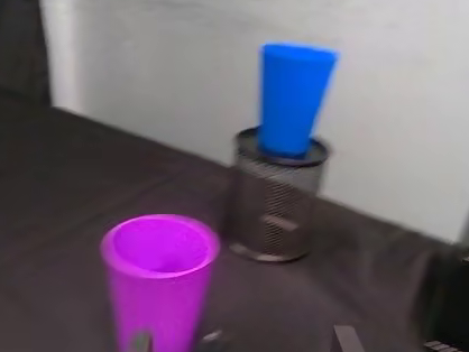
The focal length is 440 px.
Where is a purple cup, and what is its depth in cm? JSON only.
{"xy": [159, 287], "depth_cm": 22.9}
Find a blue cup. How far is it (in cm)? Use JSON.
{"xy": [296, 100], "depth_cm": 34.7}
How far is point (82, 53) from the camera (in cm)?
105.6
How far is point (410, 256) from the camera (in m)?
0.426
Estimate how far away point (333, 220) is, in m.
0.473
